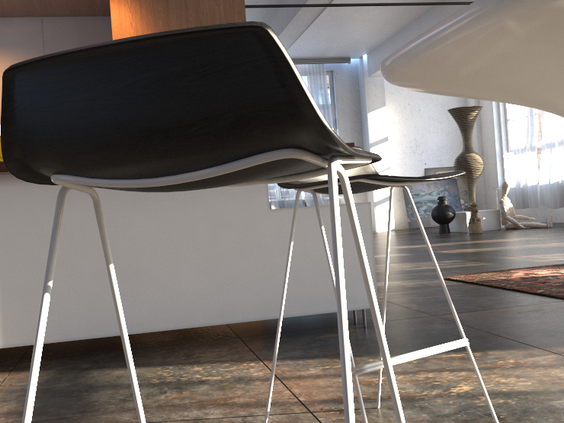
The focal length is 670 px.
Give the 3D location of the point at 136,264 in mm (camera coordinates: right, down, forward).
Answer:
(-701, 254, 3246)

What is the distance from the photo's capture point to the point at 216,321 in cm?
333

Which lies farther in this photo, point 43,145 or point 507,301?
point 507,301

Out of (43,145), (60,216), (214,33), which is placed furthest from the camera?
(60,216)

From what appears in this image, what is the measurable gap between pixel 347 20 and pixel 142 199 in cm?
968

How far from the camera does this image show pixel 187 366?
294cm

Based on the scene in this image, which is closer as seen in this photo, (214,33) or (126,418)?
(214,33)

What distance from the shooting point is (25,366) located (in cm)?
319

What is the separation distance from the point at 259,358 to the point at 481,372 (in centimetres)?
98

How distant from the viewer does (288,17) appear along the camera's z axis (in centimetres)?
1027

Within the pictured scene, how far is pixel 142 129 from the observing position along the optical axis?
2.19ft

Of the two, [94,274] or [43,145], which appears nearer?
[43,145]

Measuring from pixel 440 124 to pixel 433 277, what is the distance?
11.0 metres

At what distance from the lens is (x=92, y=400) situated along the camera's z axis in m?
2.48

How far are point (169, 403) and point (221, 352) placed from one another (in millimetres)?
824

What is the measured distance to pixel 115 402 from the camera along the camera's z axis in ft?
7.98

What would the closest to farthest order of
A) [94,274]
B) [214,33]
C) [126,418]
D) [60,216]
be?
[214,33], [60,216], [126,418], [94,274]

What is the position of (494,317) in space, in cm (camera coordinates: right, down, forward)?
(113, 56, 360)

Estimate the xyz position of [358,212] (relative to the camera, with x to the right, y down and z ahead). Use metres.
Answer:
(0.40, 0.00, 3.50)

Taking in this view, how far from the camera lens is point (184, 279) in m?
3.29

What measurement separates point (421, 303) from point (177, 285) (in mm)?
1702

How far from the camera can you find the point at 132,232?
10.6 ft

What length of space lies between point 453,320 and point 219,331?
1.28m
